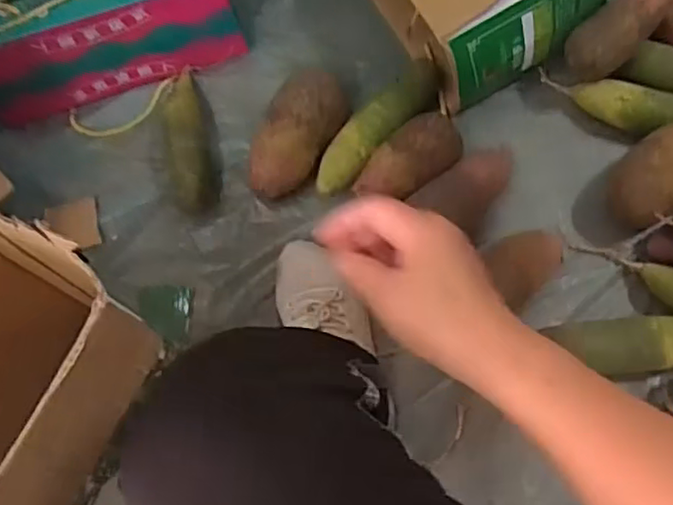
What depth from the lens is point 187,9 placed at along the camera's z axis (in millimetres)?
780

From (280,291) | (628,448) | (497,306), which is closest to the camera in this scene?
(628,448)

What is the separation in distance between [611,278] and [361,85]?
0.40 meters

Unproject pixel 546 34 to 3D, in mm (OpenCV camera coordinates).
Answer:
(250, -259, 753)

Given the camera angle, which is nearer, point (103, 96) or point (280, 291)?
point (280, 291)

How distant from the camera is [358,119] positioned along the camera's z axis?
2.543 ft

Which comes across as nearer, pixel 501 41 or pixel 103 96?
pixel 501 41

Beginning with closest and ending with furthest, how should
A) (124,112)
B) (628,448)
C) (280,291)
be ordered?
1. (628,448)
2. (280,291)
3. (124,112)

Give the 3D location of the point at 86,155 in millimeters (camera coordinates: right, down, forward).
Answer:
(-326, -127, 858)

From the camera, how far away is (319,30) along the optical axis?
87.8 centimetres

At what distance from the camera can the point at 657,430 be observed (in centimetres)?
27.4

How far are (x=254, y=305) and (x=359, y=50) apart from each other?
37.1 centimetres

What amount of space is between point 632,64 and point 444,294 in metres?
0.60

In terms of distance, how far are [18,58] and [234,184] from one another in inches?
11.44

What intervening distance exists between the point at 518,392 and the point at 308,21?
707 millimetres

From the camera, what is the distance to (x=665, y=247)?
703mm

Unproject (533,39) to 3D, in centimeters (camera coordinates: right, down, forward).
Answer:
(23.2, -25.1, 74.9)

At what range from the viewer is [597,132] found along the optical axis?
790mm

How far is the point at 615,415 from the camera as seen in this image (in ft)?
0.93

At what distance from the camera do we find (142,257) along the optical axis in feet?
2.55

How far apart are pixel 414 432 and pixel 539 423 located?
1.356 ft

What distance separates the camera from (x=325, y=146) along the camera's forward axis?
0.77m

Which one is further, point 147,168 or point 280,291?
point 147,168
